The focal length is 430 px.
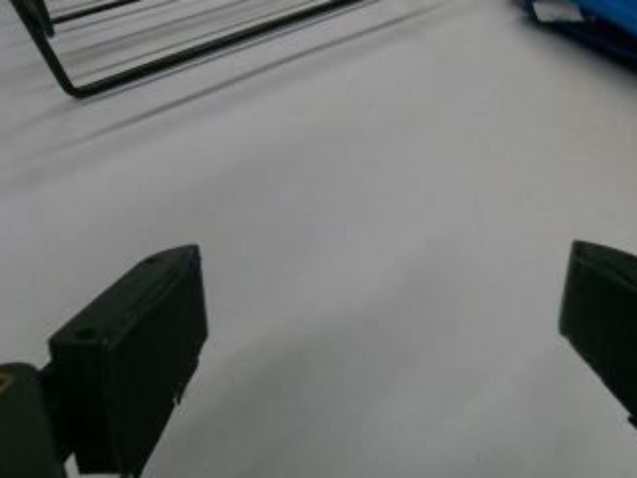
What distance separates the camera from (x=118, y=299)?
70mm

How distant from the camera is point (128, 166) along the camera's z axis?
0.171 metres

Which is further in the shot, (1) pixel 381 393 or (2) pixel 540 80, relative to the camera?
(2) pixel 540 80

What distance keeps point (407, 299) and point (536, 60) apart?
0.536ft

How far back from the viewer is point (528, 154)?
0.184m

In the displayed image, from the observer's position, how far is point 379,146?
0.183 meters

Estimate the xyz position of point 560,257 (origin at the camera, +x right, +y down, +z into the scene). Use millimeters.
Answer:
(89, 7, 155)

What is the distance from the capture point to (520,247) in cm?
15.7

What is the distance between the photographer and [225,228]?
0.157 metres

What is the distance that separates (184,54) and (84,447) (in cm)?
19.1

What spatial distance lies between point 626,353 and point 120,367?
0.084 m

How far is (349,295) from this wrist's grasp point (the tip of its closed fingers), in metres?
0.033

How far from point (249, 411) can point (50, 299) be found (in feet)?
0.240

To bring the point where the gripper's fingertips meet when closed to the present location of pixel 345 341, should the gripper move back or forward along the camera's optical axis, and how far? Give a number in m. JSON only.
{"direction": "forward", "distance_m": 0.022}

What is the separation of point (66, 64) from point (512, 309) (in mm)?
217

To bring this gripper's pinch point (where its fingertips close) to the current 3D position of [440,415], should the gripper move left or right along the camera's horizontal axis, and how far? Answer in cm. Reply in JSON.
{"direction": "right", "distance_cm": 2.1}

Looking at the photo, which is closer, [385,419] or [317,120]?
[385,419]

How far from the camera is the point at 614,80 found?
0.709 feet

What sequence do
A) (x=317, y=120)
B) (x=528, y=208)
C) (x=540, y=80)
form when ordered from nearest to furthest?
(x=528, y=208) < (x=317, y=120) < (x=540, y=80)

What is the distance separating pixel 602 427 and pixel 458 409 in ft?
0.141

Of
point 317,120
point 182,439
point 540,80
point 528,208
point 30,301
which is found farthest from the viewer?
point 540,80

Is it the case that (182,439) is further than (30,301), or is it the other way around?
(30,301)

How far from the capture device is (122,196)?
16.3 cm

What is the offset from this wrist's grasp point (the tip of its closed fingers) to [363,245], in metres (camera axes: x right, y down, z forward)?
(0.001, -0.005, 0.042)

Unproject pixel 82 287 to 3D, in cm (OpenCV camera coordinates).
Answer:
(-7.6, 1.6, 14.2)

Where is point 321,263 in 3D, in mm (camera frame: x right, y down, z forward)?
(1, 9, 150)

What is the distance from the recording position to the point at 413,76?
0.210 metres
